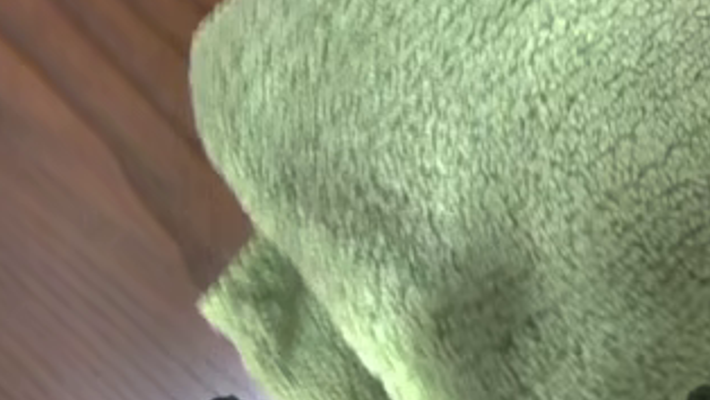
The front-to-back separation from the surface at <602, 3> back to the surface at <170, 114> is 0.054 m.
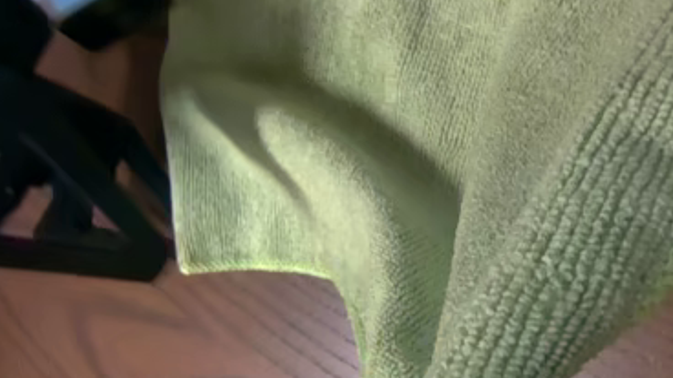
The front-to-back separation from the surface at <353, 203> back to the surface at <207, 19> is 0.067 m.
